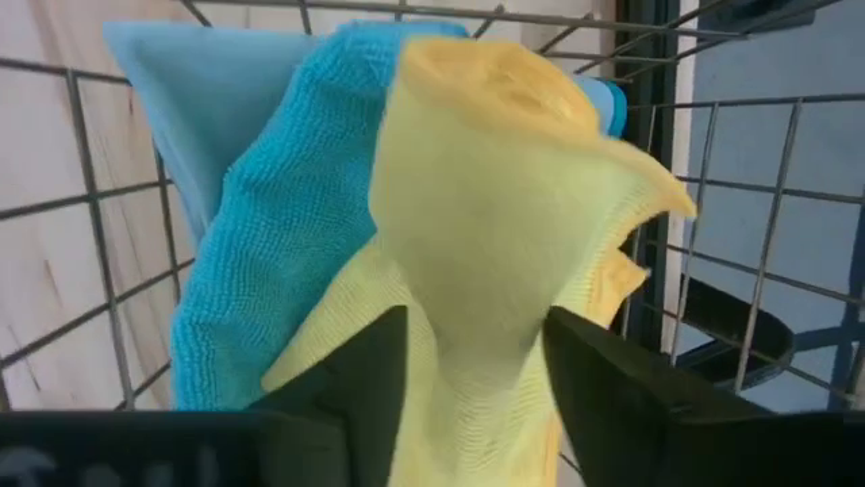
Homework: given the wrist camera view, must the robot's hand move up or down to point directly at the cyan-blue towel at <269, 232>?
A: down B: up
Answer: B
Which way to the cyan-blue towel at <269, 232> from the tool tip, left or right?
A: left B: right
Answer: A
Which of the pale blue towel at <189, 81> and the yellow towel at <500, 190> is closer to the fingertips of the robot arm?
A: the pale blue towel B: the yellow towel
Answer: B
Robot self-check: advance 60mm in gripper direction; still short of the cyan-blue towel at <269, 232>?
A: Yes B: No
Answer: B
